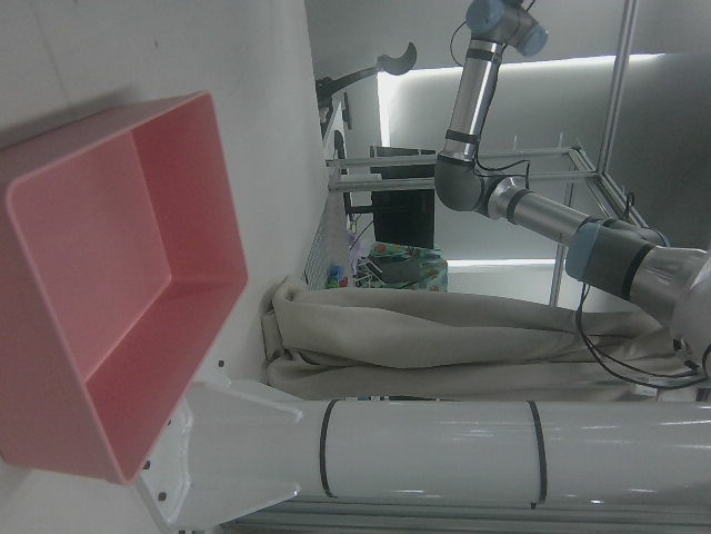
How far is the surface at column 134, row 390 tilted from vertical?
0°
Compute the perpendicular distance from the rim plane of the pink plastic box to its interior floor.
9.7 centimetres
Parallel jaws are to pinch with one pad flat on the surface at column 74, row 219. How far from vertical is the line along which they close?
0°
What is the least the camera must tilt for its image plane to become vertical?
7°
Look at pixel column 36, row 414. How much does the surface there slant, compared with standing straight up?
3°
